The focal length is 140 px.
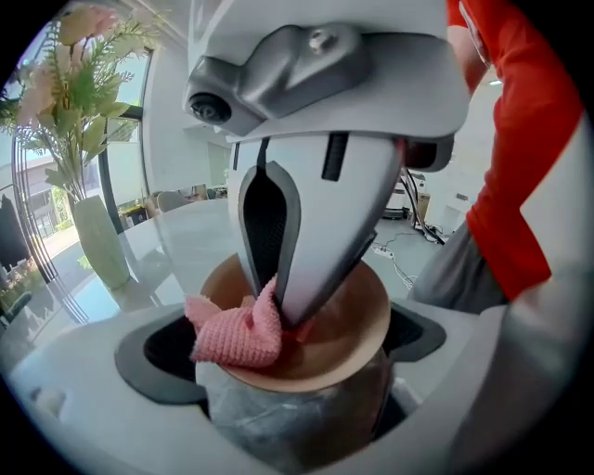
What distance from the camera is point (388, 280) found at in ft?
3.785

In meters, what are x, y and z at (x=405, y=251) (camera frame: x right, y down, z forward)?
(1.484, 0.214, 1.593)

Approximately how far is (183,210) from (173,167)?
3.472 m

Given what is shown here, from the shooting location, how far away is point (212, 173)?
14.224 feet

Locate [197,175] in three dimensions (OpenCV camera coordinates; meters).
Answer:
(-2.925, -1.818, 3.550)

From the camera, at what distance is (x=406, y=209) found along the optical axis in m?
2.959

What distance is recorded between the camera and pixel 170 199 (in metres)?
1.073

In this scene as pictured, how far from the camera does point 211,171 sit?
425.3 cm

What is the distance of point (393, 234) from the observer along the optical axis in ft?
6.889

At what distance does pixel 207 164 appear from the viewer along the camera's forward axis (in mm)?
3975

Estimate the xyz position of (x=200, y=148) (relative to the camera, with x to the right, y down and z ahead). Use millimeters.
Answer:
(-2904, -2717, 3478)

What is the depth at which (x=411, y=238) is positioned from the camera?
6.383 feet

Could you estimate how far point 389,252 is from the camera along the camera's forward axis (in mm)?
1588
